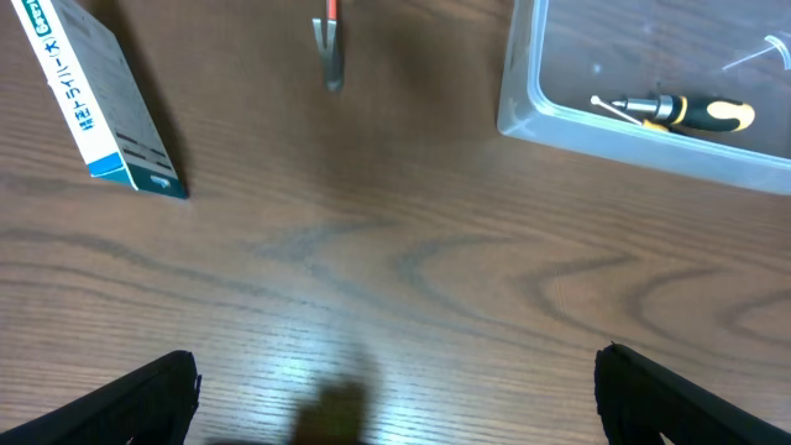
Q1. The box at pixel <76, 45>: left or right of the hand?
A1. Left.

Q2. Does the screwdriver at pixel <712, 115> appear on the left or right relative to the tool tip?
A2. Right.

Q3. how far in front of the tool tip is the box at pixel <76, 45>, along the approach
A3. Approximately 205 mm.

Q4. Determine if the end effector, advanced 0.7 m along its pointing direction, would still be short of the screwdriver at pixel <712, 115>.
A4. No.

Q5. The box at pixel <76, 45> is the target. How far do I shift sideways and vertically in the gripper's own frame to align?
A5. Left: 205 mm / up: 63 mm.

